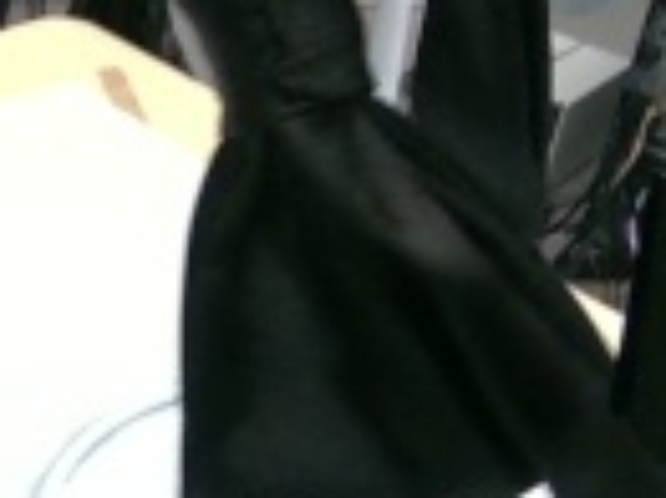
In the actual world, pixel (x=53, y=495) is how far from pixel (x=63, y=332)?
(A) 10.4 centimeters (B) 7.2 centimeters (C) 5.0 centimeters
B
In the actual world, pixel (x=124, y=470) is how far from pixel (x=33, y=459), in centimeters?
2.6 centimeters.
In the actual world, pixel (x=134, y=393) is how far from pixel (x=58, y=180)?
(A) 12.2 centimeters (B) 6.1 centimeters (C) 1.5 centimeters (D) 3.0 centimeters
A
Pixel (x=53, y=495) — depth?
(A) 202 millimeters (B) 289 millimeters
B
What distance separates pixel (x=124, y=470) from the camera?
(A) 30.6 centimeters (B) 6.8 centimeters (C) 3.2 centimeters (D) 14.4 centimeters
A
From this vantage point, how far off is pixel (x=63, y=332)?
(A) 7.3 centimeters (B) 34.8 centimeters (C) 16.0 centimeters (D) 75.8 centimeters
B
